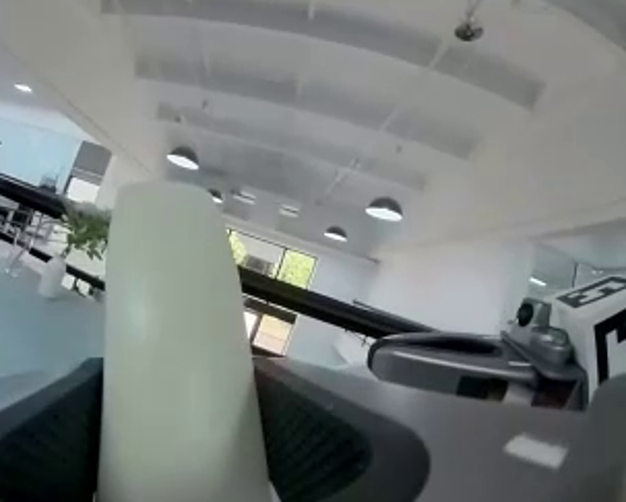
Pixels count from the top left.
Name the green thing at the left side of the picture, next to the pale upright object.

A potted plant

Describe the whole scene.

A gripper with dark ridged fingers is around a smooth, pale, upright object in the foreground. Behind it is a bright, white room, seen at a tilt, with dome-shaped lamps hanging from the ceiling and windows in the background. A grey device and a white surface with bold black markings are on the right.

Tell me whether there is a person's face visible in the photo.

No, there is no face visible in the photo.

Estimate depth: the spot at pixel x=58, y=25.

212 centimeters

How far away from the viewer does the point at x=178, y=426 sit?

9 centimeters

